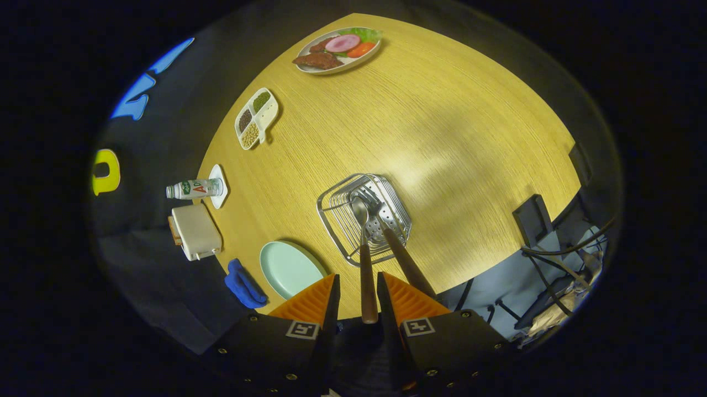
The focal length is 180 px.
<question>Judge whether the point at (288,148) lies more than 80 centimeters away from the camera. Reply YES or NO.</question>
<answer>NO</answer>
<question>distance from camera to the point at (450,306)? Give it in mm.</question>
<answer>Its depth is about 855 millimeters.</answer>
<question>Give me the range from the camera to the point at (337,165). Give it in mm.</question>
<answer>Maybe 290 millimeters.</answer>
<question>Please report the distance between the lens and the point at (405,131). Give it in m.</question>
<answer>The depth is 0.240 meters.</answer>
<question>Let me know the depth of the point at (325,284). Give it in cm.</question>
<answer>It's 11.6 centimeters away.</answer>
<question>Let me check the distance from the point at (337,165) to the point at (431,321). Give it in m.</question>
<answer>Roughly 0.275 meters.</answer>
